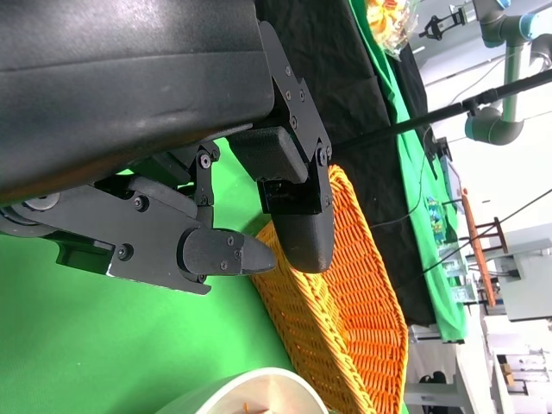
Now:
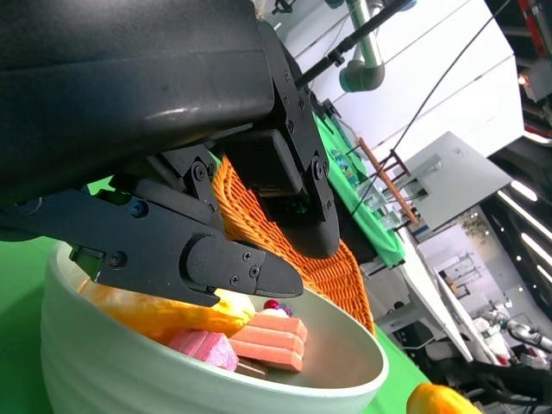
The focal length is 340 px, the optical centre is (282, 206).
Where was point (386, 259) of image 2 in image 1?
[444, 331]
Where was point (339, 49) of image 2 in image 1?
[478, 99]
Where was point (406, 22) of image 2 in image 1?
out of view
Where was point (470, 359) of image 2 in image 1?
out of view
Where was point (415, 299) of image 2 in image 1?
[459, 383]
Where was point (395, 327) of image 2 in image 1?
[426, 401]
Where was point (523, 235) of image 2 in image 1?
out of view
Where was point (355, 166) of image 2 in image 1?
[447, 220]
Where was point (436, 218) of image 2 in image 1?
[519, 309]
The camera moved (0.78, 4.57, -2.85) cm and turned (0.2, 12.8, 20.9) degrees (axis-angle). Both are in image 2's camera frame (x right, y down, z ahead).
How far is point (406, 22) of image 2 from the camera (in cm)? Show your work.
Same point in image 1: out of view, so can't triangulate
Estimated depth ~ 174.4 cm
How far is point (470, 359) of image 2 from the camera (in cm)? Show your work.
Same point in image 1: out of view, so can't triangulate
Estimated depth ~ 147.3 cm
